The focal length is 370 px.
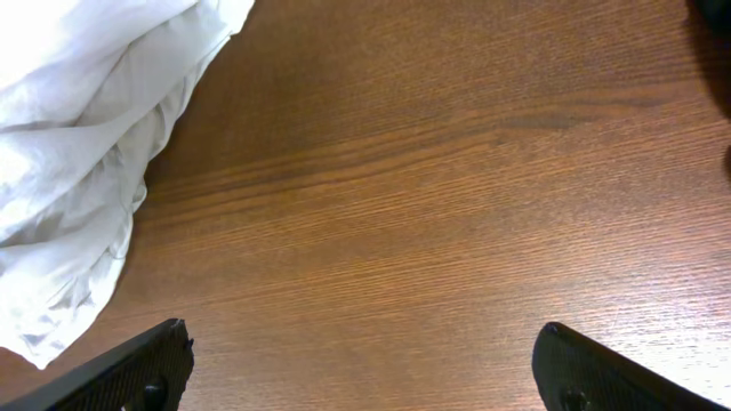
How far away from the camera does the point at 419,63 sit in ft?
0.878

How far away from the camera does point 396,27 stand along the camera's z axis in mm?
271

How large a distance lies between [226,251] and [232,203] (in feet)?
0.128

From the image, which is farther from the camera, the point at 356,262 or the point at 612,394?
the point at 356,262

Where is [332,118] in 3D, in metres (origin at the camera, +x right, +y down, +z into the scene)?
(-0.022, -0.065, 0.281)

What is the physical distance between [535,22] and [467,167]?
10.8cm

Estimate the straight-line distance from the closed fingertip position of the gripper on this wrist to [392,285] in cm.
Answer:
18.0

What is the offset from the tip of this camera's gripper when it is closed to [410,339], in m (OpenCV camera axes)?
(0.035, 0.063, 0.174)

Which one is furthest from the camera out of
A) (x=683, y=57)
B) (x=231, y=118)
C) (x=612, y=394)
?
(x=231, y=118)

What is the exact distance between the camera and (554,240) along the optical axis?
0.249m

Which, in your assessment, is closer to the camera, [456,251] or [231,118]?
[456,251]

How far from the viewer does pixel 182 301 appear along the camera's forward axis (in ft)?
1.009

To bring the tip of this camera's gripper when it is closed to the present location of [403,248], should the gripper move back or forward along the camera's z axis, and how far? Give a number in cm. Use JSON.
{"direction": "forward", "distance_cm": 17.5}

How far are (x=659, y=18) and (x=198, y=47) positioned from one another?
32.8 centimetres

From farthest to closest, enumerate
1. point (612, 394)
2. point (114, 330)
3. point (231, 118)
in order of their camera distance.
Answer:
1. point (114, 330)
2. point (231, 118)
3. point (612, 394)

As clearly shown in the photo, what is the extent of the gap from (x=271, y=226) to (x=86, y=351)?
213 mm

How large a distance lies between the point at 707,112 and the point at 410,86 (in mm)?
188

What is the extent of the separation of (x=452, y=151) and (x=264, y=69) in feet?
0.527

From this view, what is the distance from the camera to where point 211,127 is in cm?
30.2

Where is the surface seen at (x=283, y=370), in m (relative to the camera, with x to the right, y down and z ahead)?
(-0.061, 0.130, 0.289)

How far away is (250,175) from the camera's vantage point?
29.5cm

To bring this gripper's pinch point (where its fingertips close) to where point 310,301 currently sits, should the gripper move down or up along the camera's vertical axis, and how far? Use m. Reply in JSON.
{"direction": "down", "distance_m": 0.040}

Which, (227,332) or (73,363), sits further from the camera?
(73,363)

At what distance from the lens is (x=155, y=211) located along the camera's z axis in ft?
1.027

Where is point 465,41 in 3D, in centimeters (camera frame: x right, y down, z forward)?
(7.3, -11.5, 26.1)

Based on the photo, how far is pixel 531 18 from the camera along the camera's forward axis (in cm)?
25.2

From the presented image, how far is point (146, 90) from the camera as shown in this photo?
0.954 feet
